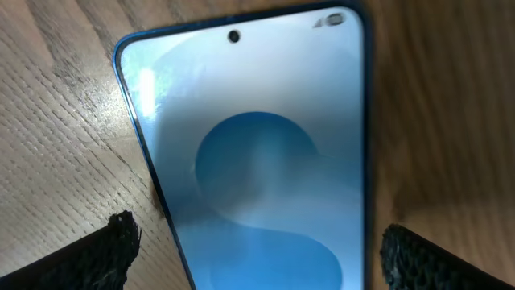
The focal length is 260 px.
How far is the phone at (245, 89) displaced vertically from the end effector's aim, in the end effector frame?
Up: 5.1 centimeters
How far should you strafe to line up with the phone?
Left: 0.3 centimeters
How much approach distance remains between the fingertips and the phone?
Approx. 1.4 centimeters
